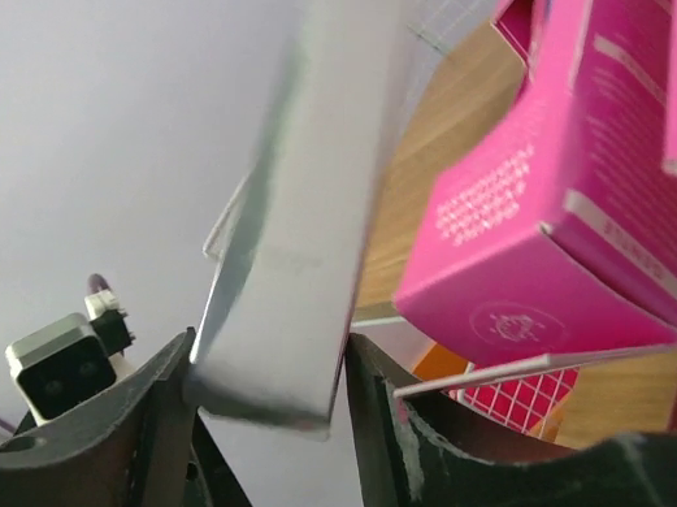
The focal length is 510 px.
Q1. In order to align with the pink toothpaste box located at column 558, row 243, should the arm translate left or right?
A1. right

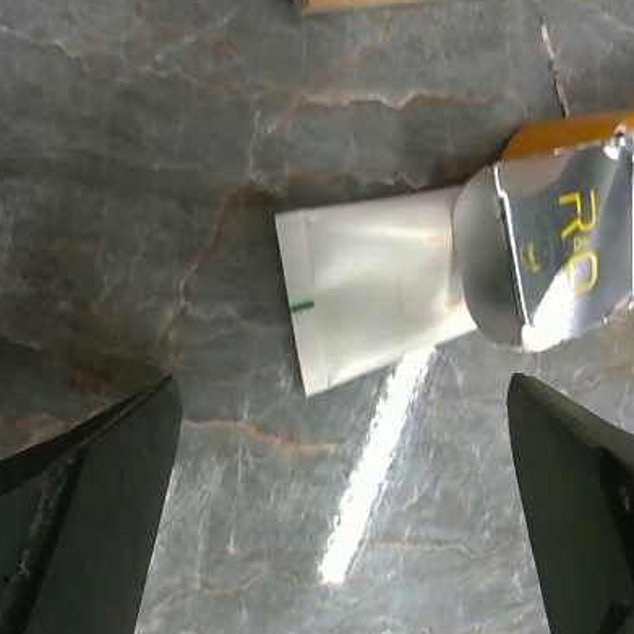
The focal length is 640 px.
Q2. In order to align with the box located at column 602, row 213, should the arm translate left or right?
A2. right

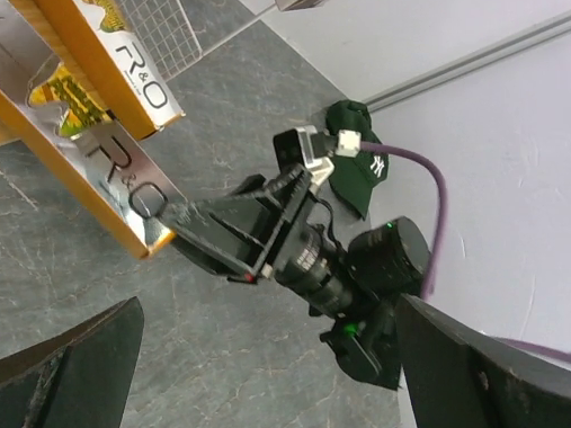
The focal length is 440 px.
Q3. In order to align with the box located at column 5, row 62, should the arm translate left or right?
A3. left

